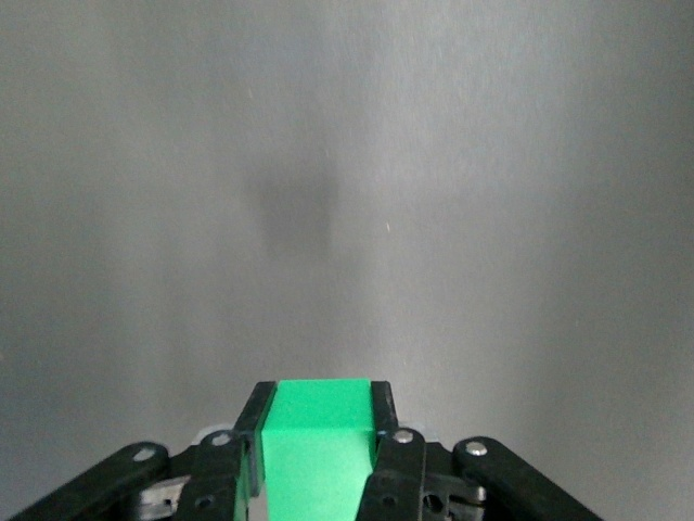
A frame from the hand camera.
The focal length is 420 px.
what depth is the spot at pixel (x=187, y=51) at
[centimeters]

approximately 21.7cm

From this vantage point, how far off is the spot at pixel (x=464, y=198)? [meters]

approximately 0.237m

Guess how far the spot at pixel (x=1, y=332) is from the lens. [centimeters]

approximately 25.2cm

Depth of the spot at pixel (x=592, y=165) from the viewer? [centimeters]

approximately 23.3cm

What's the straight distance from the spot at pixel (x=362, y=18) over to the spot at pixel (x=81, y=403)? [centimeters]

approximately 28.3cm

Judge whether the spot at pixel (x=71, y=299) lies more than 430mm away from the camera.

no

